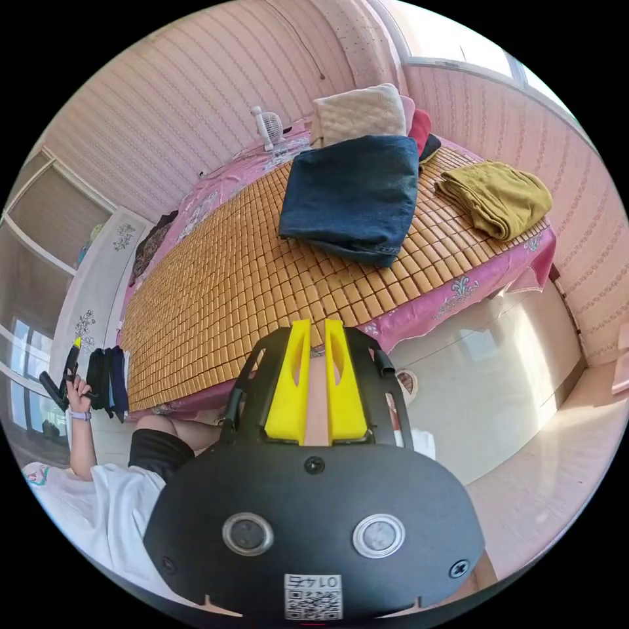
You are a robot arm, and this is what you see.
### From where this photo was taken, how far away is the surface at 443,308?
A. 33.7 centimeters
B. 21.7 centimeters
A

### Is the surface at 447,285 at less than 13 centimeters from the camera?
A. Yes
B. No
B

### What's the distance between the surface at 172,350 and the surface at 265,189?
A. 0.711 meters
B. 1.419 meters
A

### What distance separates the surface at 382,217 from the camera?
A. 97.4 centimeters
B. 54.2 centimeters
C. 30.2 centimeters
C

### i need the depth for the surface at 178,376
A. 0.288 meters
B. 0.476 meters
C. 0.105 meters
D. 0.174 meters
B

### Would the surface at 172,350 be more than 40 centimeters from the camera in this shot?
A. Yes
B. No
A

